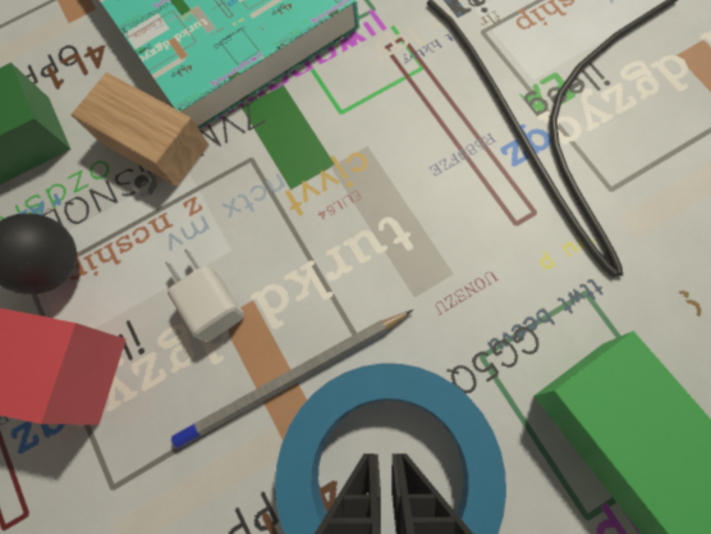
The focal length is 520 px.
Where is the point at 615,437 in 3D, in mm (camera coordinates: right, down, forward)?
(117, 76, 229)

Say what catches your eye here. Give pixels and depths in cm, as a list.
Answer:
- ball (28, 254): 28.1 cm
- cube (39, 368): 25.4 cm
- nut (140, 179): 33.3 cm
- plug (203, 301): 28.3 cm
- pencil (284, 380): 28.3 cm
- block (668, 466): 22.4 cm

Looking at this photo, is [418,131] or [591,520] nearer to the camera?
[591,520]

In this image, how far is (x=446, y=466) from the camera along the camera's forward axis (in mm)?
269

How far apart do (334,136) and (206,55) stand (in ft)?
0.307

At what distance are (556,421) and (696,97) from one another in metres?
0.220

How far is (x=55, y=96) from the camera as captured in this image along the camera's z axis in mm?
361

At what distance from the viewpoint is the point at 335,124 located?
0.336 metres

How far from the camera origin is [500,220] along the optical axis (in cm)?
30.7

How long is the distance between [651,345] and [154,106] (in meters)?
0.314

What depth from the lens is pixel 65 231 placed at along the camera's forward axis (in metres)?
0.303

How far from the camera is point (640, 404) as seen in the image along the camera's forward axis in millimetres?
232

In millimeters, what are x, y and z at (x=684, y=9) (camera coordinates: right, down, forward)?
(216, -168, 339)

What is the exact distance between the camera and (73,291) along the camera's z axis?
31.7 cm

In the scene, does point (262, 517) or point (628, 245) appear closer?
point (262, 517)

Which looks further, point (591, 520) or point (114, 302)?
point (114, 302)

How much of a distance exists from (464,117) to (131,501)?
29.4 cm

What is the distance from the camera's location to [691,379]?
271mm
